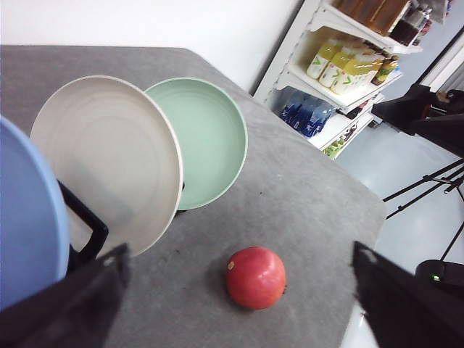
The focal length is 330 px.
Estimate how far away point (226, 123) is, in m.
0.506
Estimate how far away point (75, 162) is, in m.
0.407
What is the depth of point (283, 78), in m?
1.655
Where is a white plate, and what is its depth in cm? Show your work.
Position in the image: (106, 141)
Edge pixels: (71, 82), (161, 234)
Apparent size = √((161 - 71)² + (234 - 82)²) = 177 px
Actual size ≈ 19.8 cm
Depth = focal length × actual size / apparent size = 330 × 19.8 / 177 = 36.9 cm
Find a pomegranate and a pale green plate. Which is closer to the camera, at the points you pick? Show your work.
Pomegranate: at (255, 275), depth ≈ 42.3 cm
Pale green plate: at (205, 117), depth ≈ 52.0 cm
Compare the depths: 42.3 < 52.0
Answer: pomegranate
